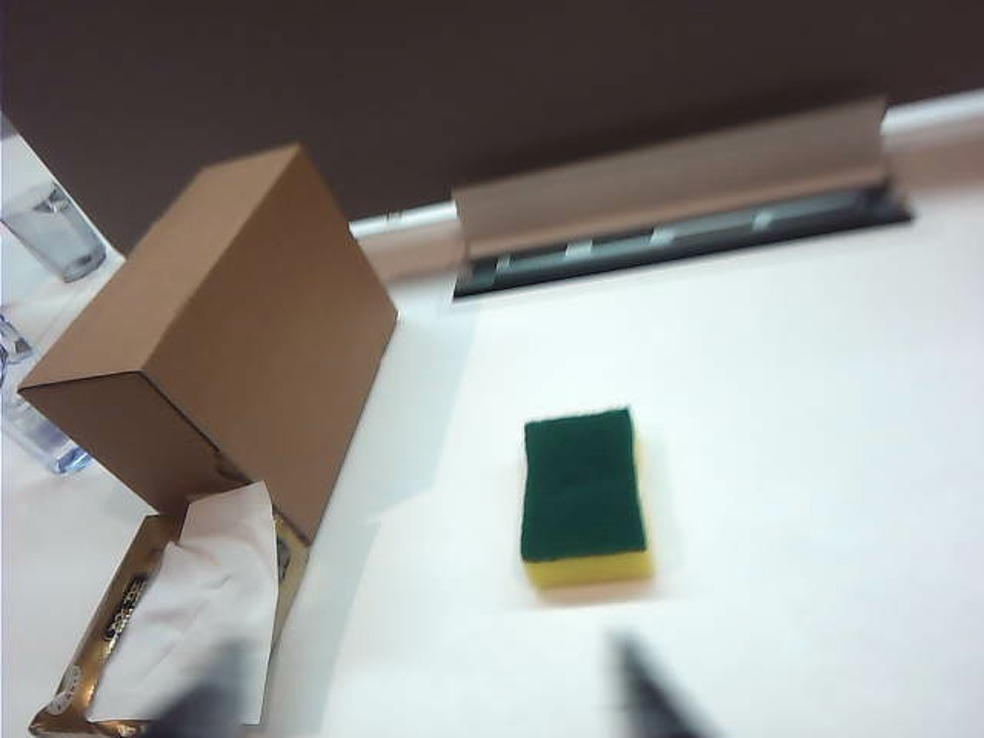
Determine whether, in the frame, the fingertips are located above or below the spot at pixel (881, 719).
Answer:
In the frame, the fingertips are above the spot at pixel (881, 719).
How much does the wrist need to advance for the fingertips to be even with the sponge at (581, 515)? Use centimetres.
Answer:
It's 22.9 cm.
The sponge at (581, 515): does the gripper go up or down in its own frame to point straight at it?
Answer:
Move the gripper down.
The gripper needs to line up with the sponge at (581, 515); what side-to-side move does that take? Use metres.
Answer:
Roughly 0.050 m right.
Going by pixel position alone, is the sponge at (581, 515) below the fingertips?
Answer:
No.
